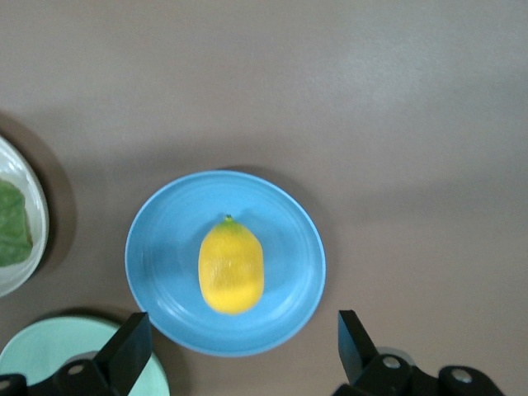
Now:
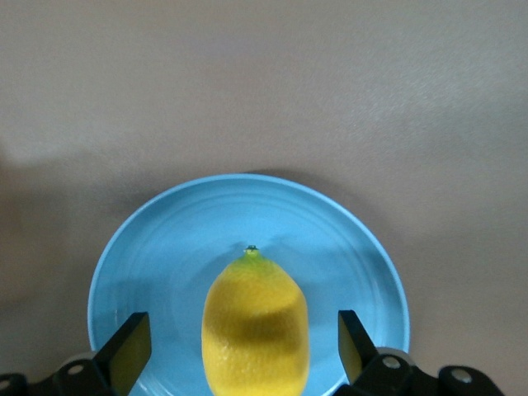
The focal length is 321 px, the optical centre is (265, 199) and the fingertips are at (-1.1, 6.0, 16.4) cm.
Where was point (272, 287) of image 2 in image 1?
[240, 240]
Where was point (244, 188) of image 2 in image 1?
[224, 179]
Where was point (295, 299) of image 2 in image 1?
[255, 247]
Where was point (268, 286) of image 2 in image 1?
[237, 239]
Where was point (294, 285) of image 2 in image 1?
[255, 238]
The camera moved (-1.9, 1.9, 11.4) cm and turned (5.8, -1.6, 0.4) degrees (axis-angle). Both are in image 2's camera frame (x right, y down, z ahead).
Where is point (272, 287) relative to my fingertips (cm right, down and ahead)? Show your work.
Same point in image 1: (240, 240)
Lens distortion: small, but the point shifts too little to triangulate reliably
Depth ~ 17.2 cm
Right of the camera = (x - centre x) * depth / focal length = (272 - 265) * 17.2 / 321 = 0.4 cm
Down from the camera = (y - centre y) * depth / focal length = (287 - 199) * 17.2 / 321 = 4.7 cm
From the fingertips = (right, down, depth) - fingertips = (0.4, 4.7, 17.2) - (-1.1, 6.0, 16.4) = (1.5, -1.3, 0.8) cm
Between the fingers? maybe
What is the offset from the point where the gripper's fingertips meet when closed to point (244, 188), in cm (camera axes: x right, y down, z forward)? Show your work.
Same point in image 1: (224, 179)
Lens distortion: small
With the camera's turn undone = (224, 179) rotated by (-5.8, 1.6, -0.4) degrees = (233, 212)
Shift in y = 212 - 188 = 24 px
Pixels from centre = 212 - 199 = 13 px
Depth = (focal length * move down - pixels from centre * move ahead) / shift = (321 * 1.9 - 13 * 11.4) / 24 = (609.9 - 148.2) / 24 = 461.7 / 24 = 19.2 cm
Right of the camera = (x - centre x) * depth / focal length = (244 - 265) * 19.2 / 321 = -1.3 cm
Down from the camera = (y - centre y) * depth / focal length = (188 - 199) * 19.2 / 321 = -0.7 cm
From the fingertips = (right, down, depth) - fingertips = (-1.3, -0.7, 19.2) - (-1.1, 6.0, 16.4) = (-0.2, -6.7, 2.8) cm
Between the fingers? no
